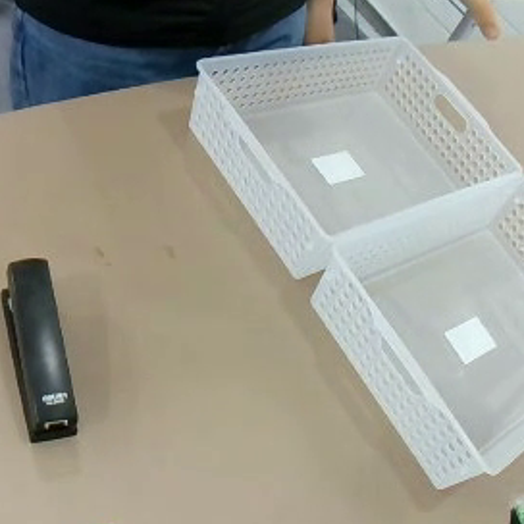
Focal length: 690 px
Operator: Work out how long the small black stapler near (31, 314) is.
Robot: About 0.120 meters.
